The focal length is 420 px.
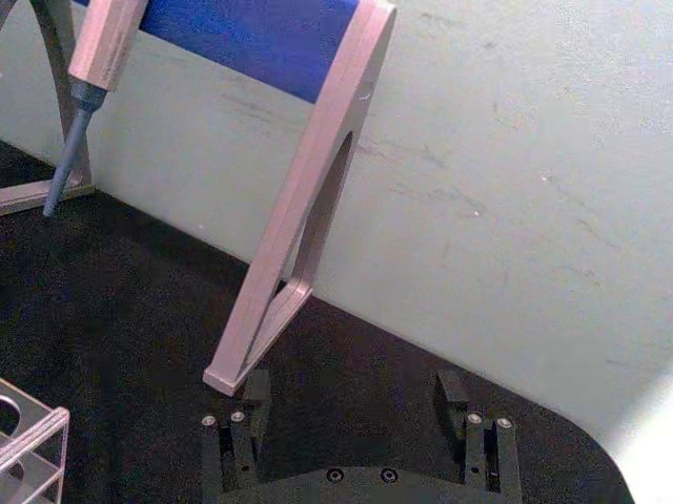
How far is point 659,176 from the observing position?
337mm

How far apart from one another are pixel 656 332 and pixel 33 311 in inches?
20.77

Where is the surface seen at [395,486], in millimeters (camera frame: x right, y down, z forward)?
(15, 56, 99)

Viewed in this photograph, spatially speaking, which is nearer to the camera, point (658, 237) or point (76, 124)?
point (76, 124)

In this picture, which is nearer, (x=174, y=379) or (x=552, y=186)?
(x=174, y=379)

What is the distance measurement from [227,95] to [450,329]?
32.9cm

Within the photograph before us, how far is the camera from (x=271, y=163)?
42.4 centimetres

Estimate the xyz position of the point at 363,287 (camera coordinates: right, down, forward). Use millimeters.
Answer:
(31, 37, 439)

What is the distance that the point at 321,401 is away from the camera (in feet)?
1.069

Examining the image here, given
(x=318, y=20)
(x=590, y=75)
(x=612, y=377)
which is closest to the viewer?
(x=318, y=20)

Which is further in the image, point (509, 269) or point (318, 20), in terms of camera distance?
point (509, 269)

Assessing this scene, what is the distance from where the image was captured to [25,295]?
0.315m

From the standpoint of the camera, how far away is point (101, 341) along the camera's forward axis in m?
0.301

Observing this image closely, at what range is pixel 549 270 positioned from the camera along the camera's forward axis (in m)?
0.384

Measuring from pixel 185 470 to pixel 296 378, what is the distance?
11.3cm

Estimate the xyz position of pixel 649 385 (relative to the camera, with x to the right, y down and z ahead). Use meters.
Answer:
(0.306, 0.130, 0.398)

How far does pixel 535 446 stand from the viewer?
36.5 cm

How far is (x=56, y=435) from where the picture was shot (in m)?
0.180

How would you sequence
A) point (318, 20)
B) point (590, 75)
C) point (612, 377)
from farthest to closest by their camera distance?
1. point (612, 377)
2. point (590, 75)
3. point (318, 20)

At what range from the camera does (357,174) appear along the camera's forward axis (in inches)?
15.76

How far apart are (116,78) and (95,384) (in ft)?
0.671

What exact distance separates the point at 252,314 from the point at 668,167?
1.145ft

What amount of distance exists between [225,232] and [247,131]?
11.6 cm
